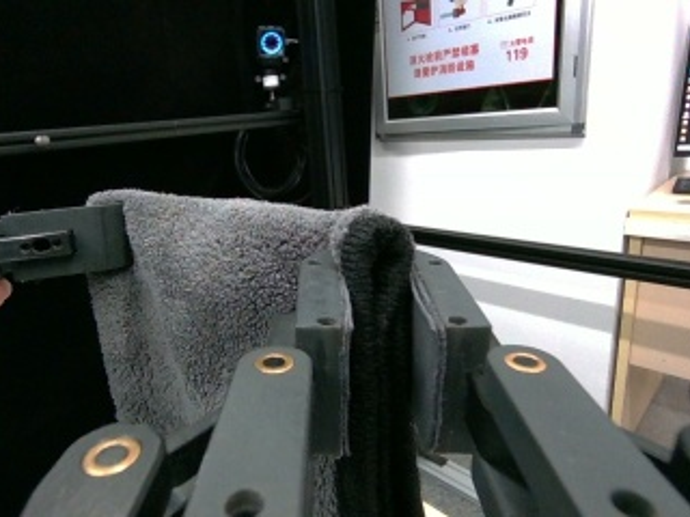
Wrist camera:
[request] i need the depth for the folded towel at pixel <208, 302>
A rough figure will do. Reply in plain English.
[reply] About 0.15 metres from the camera.
[request] Give me the range from the camera to pixel <576, 302>. A rough figure will do. Reply in plain English.
[reply] Close to 1.27 metres.
[request] What is the true 3D distance from the folded towel at pixel <208, 302> to pixel <397, 207>? A rough figure will do. Reply in plain English.
[reply] About 1.46 metres, straight-line.
[request] From where the camera sits, does pixel <214, 186> lie nearer than pixel <95, 117>?
[reply] No.
[request] From the camera, how far is pixel <397, 207>? A rough figure will do. Reply in plain English.
[reply] Roughly 1.57 metres from the viewpoint.
